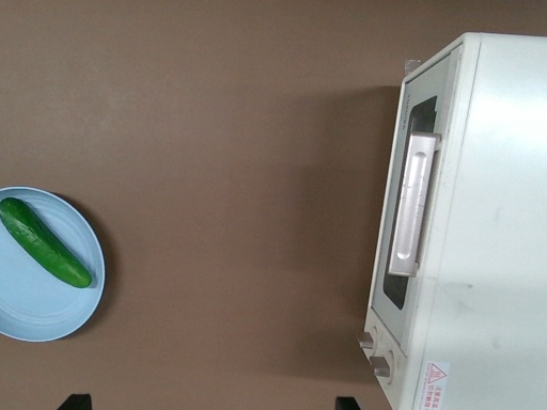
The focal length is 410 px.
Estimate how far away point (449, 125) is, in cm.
35.4
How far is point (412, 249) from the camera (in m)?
0.386
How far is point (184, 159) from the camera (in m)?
0.571
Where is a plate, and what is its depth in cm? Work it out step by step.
Position in the image: (5, 287)
Edges: (27, 187), (27, 340)
Size in pixels = 340 - 187 = 153 px
Actual size ≈ 22.7 cm
Distance from the camera = focal length × actual size / size in pixels = 410 × 22.7 / 153 = 60.8 cm
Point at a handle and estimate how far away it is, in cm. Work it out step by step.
Position in the image: (424, 143)
Edges: (400, 274), (425, 132)
Size in pixels = √((425 - 400)² + (274 - 132)²) = 144 px
Actual size ≈ 13.2 cm
Distance from the camera = focal length × actual size / size in pixels = 410 × 13.2 / 144 = 37.6 cm
